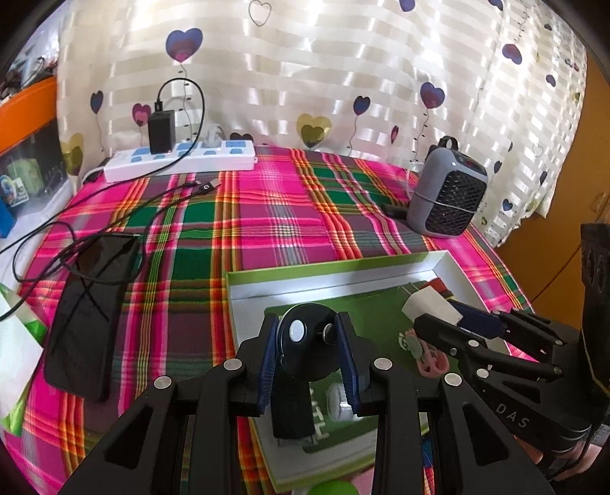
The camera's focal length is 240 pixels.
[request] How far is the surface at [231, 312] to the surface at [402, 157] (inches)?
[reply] 21.3 in.
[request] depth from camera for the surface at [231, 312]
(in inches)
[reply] 5.7 in.
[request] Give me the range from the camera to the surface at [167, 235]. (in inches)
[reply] 8.5 in.
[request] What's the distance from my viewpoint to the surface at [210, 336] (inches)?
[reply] 6.2 in.
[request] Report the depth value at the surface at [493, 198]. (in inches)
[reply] 26.3 in.
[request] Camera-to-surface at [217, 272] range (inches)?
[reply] 7.8 in.
